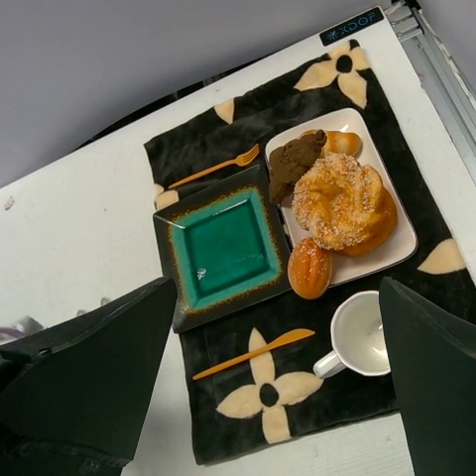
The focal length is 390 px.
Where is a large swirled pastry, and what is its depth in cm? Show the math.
Position in the image: (342, 202)
Edges: (309, 169), (382, 242)
Apparent span = sqrt((382 - 309)^2 + (242 - 169)^2) = 103 px
Real span: about 12.9 cm
Distance from the camera = focal length * real span / apparent span = 390 * 12.9 / 103 = 48.8 cm
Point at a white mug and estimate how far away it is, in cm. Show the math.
Position in the image: (359, 351)
Edges: (348, 298), (351, 369)
Apparent span = sqrt((351 - 348)^2 + (369 - 298)^2) = 71 px
Real span: about 7.1 cm
Distance from the camera = focal length * real span / apparent span = 390 * 7.1 / 71 = 39.0 cm
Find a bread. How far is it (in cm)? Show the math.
Position in the image: (310, 262)
Edges: (309, 238), (309, 298)
Apparent span = 298 - 238 = 60 px
Real span: about 7.5 cm
Distance from the camera = focal length * real span / apparent span = 390 * 7.5 / 60 = 48.8 cm
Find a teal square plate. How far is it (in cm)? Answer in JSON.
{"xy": [223, 245], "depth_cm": 59.8}
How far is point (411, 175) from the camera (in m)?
0.538
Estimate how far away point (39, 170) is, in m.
0.816
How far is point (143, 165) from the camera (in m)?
0.714
